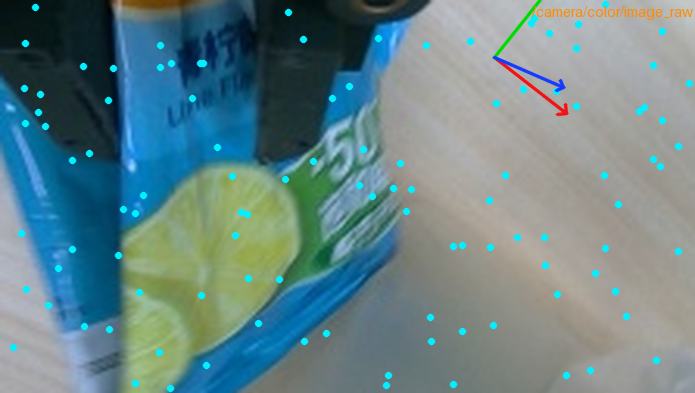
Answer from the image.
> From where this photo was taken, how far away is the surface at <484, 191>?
22.8 centimetres
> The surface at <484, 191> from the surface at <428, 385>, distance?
9.0 centimetres
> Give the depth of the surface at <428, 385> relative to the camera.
15.3 centimetres
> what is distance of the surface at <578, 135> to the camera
22.8 centimetres
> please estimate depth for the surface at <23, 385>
21.3 centimetres
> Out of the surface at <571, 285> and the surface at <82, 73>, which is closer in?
the surface at <82, 73>
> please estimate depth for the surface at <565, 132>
22.6 centimetres
